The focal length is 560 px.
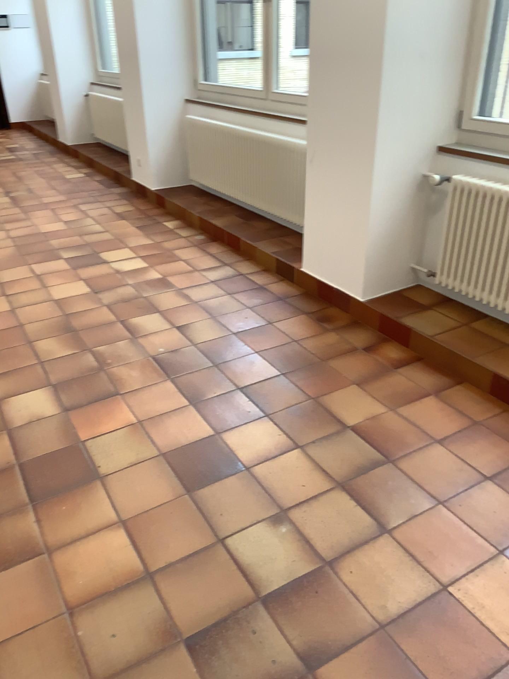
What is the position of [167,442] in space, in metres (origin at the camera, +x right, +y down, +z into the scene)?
(-0.36, 0.46, 2.32)

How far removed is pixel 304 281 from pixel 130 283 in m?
1.19

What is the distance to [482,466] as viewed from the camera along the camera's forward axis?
215 centimetres

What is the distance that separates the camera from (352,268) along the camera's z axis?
3271mm

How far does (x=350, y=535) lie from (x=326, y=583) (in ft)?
0.70

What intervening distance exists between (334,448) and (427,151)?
5.90ft

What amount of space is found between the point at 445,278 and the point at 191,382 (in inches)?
60.2

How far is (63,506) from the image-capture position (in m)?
1.99

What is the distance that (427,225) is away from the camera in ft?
10.7

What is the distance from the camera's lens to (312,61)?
112 inches

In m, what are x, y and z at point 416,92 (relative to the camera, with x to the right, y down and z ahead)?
(0.83, -1.22, 2.88)

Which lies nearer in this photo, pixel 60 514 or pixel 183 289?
pixel 60 514

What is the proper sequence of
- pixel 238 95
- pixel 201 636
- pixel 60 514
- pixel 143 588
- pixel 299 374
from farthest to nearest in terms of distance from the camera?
pixel 238 95, pixel 299 374, pixel 60 514, pixel 143 588, pixel 201 636

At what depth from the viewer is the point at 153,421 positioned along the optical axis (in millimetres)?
2439

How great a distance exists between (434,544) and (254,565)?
59 cm

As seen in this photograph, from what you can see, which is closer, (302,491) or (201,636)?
(201,636)

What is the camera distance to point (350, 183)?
10.2 feet

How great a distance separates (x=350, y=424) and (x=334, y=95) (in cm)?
173

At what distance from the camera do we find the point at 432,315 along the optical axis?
307cm

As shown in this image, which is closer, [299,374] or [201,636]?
[201,636]

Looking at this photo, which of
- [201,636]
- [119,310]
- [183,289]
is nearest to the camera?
[201,636]

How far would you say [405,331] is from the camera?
3059mm

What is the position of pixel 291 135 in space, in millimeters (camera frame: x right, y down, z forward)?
(286, -1475, 4211)
